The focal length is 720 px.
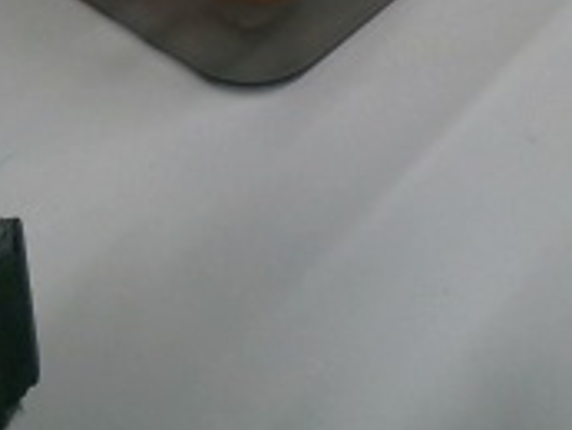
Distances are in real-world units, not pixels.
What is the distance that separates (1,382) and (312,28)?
0.456ft

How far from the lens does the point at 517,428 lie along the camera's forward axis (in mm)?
144

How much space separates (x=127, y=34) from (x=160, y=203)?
61mm

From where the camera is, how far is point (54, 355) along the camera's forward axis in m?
0.154

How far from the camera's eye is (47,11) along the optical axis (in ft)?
0.701

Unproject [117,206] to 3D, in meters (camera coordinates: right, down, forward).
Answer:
(-0.040, -0.002, 0.175)

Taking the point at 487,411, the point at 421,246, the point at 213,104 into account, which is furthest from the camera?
the point at 213,104

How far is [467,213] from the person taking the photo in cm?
17.3

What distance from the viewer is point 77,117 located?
19.1 cm

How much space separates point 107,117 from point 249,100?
0.123 ft

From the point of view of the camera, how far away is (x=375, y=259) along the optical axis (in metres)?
0.167

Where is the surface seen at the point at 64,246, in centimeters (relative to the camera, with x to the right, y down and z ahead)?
(-5.1, 0.7, 16.9)

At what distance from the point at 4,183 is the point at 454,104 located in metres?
0.118

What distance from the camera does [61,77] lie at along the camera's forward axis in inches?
7.83

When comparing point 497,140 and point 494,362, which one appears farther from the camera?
point 497,140

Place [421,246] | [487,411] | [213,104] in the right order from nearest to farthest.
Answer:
[487,411] → [421,246] → [213,104]

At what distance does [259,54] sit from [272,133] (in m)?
0.023

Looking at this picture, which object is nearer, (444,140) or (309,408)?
(309,408)

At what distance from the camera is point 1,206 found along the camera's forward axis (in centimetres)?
17.6

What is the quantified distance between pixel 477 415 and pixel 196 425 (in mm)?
57

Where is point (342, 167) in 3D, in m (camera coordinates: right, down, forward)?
(0.014, -0.012, 0.181)

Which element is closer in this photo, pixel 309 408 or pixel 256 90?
pixel 309 408

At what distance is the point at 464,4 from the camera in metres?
0.216
